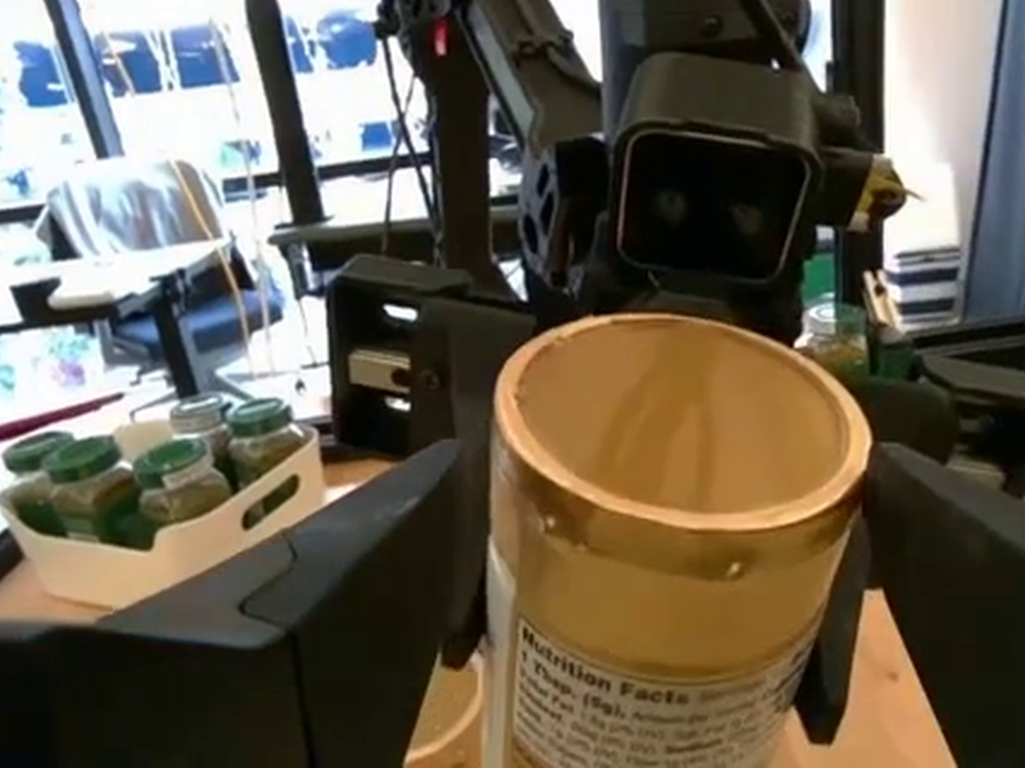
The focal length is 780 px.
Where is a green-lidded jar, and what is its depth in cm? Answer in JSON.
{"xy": [30, 490], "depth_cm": 51.1}
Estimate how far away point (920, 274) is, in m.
2.945
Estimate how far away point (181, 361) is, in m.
2.012
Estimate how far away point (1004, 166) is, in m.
2.607
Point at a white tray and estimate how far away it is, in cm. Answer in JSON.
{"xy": [94, 574], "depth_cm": 51.1}
